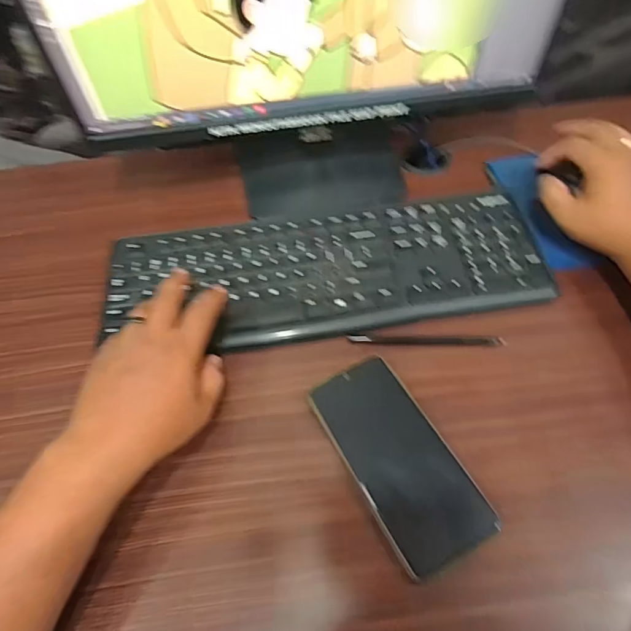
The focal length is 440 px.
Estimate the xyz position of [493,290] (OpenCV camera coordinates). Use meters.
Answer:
(0.170, -0.024, 0.419)

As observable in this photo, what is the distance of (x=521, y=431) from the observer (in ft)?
1.167

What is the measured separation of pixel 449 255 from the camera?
0.439m

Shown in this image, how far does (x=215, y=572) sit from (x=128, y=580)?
0.062 meters

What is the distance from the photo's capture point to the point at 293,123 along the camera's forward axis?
1.564 ft

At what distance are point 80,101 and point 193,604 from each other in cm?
45.1

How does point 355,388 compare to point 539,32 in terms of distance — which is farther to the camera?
point 539,32

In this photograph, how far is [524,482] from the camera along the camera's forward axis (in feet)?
1.095

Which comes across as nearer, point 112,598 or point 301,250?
point 112,598

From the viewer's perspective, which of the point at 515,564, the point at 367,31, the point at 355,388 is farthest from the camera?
the point at 367,31

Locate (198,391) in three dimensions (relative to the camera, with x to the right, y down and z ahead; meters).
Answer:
(-0.089, 0.058, 0.332)

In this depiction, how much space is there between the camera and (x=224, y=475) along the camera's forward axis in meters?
0.355

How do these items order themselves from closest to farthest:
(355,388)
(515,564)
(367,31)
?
(515,564) < (355,388) < (367,31)

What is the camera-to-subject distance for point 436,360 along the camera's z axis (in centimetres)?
39.8

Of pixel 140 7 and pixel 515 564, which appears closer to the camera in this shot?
pixel 515 564

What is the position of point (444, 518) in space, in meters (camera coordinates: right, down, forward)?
(0.093, 0.147, 0.316)

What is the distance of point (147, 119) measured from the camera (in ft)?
1.470

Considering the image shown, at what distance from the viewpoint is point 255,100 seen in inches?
17.74

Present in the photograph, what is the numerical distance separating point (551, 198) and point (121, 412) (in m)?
0.447

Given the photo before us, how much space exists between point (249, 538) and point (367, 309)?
0.709 feet

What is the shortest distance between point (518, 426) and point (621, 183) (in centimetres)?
25.2

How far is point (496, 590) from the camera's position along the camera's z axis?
29.5 cm

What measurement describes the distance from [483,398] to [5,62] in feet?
2.072
